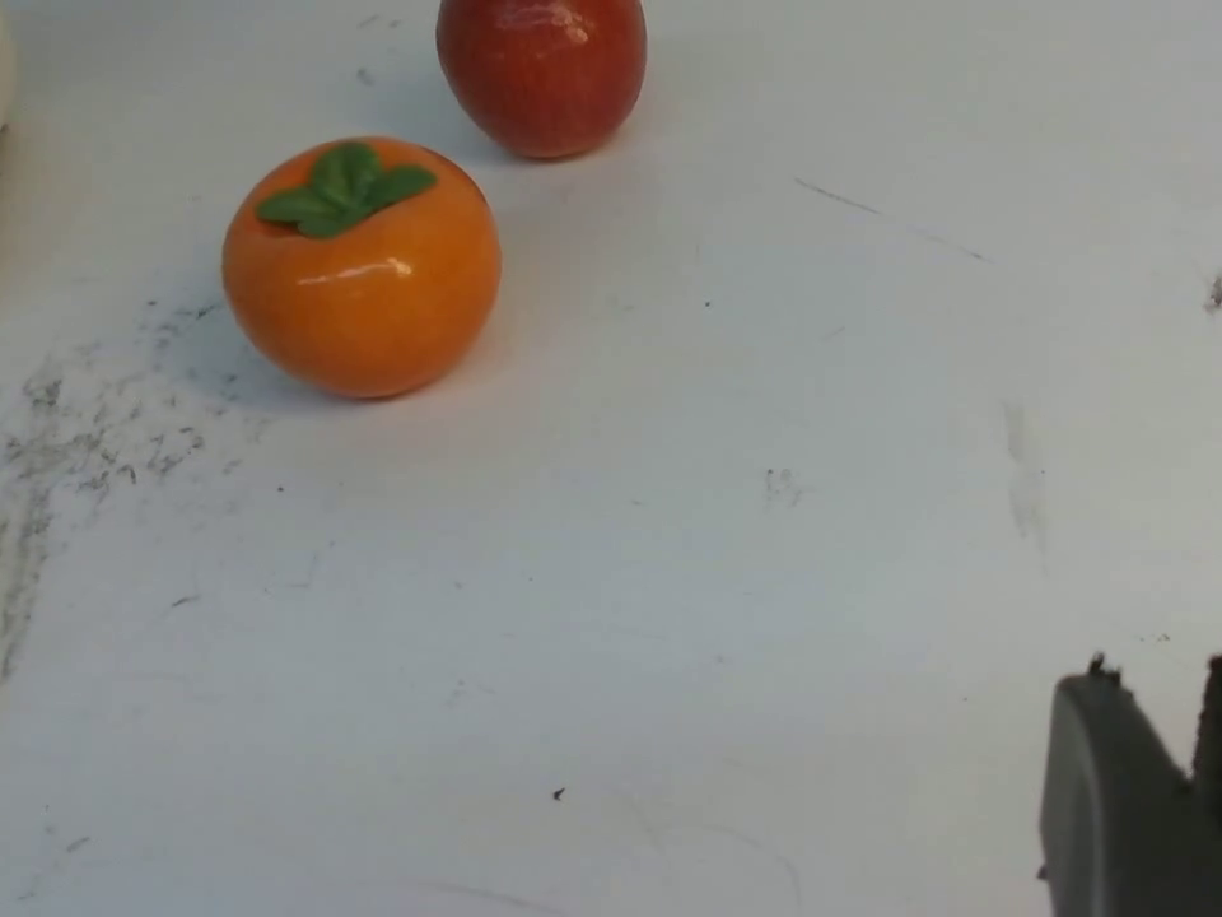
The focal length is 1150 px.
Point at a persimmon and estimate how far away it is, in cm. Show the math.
Location: (360, 266)
Endpoints: (243, 203), (485, 324)
Size in pixels = √((485 − 243)² + (324 − 203)²) = 271 px
True size ≈ 8.0 cm
Distance from the camera = focal length × true size / size in pixels = 1150 × 8.0 / 271 = 33.9 cm
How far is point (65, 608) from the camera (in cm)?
31.6
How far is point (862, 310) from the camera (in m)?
0.375
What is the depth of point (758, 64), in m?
0.516
